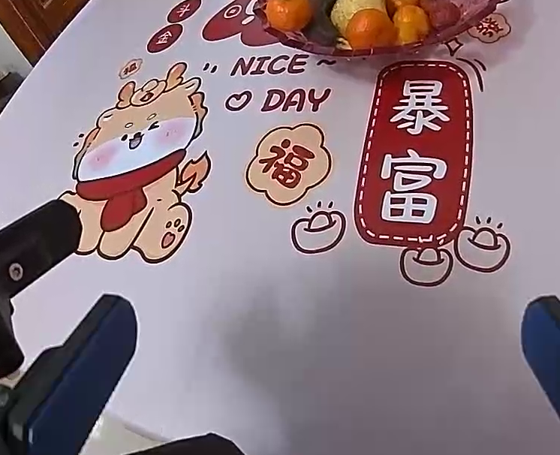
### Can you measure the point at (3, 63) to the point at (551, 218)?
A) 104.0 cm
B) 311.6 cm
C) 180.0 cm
C) 180.0 cm

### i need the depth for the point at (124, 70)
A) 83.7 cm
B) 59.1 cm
B) 59.1 cm

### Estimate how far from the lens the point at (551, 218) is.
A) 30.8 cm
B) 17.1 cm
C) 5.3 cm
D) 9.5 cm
A) 30.8 cm

